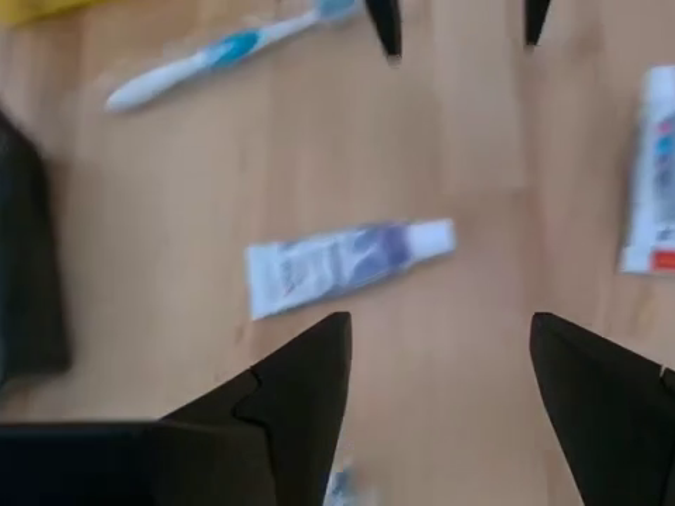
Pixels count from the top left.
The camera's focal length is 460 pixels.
Prompt: Would lifting the black basket @ (7, 325) straight up in the picture leave it on the left side of the image?
Response: yes

Prompt: Counting everything to the gripper's right as seen by the camera, is the blue-white toothbrush @ (241, 44) one of the things counted?
Response: no

